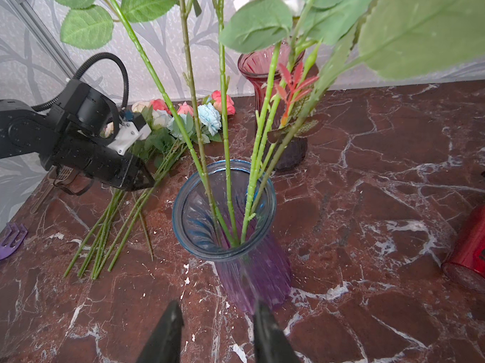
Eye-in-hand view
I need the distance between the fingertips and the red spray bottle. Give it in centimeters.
36.5 cm.
